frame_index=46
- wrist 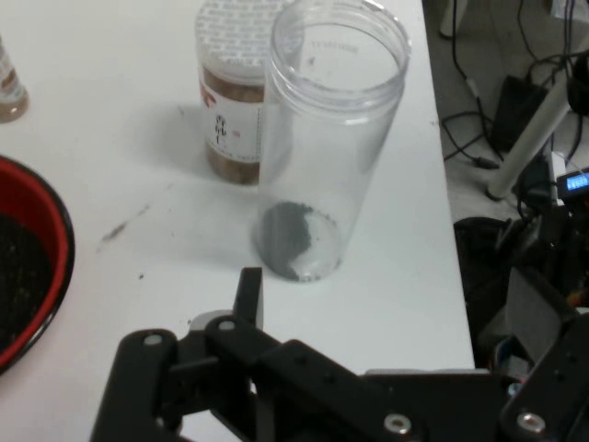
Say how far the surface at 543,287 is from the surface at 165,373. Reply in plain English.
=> About 11.0 cm.
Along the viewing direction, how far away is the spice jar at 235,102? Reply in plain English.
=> About 33.7 cm from the camera.
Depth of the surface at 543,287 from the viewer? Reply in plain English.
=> The surface at 543,287 sits about 16.4 cm away.
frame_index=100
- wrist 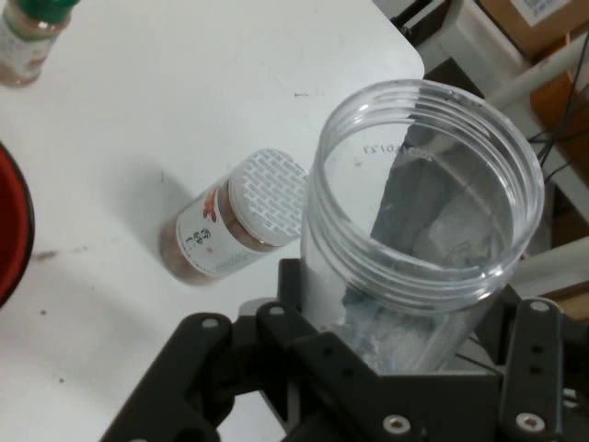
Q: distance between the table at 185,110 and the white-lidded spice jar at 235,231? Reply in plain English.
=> Around 17.9 cm, point to point.
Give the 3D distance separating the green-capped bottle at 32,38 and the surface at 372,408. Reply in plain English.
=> Around 35.4 cm, point to point.
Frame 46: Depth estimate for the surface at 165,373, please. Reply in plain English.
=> About 12.2 cm from the camera.
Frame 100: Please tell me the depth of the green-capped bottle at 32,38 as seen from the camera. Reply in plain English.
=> Maybe 36.2 cm.
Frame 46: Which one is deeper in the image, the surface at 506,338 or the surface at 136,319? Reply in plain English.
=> Farther: the surface at 506,338
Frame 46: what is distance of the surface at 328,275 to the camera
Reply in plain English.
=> Depth: 38.0 cm.
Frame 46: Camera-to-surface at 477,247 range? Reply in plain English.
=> The surface at 477,247 sits about 85.2 cm away.
